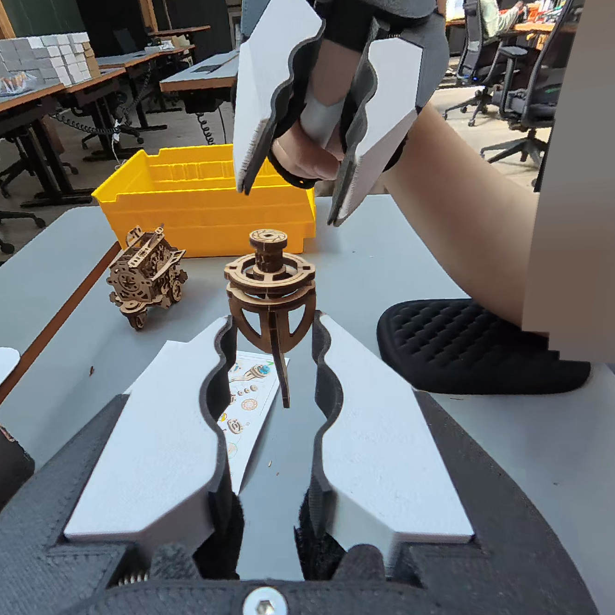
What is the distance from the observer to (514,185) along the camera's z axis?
1.122ft

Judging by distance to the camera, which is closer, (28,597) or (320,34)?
(28,597)

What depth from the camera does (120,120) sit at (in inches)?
151.10

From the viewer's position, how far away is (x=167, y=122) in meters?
5.045

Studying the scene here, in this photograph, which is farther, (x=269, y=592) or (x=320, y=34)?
(x=320, y=34)

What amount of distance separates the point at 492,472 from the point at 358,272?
45.0 centimetres

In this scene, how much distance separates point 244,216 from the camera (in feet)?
1.695

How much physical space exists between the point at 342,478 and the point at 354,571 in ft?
0.058

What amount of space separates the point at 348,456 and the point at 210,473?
0.028m

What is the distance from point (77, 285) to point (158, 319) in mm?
163

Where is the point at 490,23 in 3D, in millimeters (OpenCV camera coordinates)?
(1587, -2443, 3795)

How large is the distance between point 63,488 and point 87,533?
0.040ft

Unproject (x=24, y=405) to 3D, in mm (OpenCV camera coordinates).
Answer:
(-273, 97, 329)

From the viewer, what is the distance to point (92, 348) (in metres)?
0.396

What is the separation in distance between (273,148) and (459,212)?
0.168 metres

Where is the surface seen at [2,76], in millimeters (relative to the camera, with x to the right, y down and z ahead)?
(-2074, -1533, 2574)

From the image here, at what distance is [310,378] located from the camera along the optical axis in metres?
0.359

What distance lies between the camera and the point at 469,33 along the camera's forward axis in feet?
13.357

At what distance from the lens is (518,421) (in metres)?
0.319

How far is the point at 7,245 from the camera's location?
2.262 meters
